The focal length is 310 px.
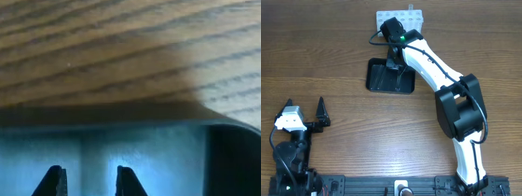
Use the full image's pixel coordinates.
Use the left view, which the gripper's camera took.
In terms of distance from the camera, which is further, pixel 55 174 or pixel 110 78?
pixel 110 78

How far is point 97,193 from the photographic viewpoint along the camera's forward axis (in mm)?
141

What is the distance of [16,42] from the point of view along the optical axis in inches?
4.75

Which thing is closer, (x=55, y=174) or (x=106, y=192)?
(x=55, y=174)

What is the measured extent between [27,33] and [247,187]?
0.336ft

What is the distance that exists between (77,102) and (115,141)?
0.079 feet

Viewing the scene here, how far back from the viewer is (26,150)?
133 mm

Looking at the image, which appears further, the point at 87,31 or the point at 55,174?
the point at 87,31

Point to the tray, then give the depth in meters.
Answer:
(244, 191), 0.117 meters

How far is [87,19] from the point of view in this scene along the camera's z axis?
12.1 centimetres

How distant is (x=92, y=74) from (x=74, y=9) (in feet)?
0.089

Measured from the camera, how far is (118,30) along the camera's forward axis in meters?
0.123

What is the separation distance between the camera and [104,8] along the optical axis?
121 mm

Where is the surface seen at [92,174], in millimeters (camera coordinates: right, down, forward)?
(-18, 35, 139)

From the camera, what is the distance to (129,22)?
0.403 ft

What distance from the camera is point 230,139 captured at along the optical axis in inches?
4.86

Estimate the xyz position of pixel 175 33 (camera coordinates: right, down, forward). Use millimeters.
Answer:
(18, -26, 126)

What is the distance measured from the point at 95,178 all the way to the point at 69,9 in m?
0.075
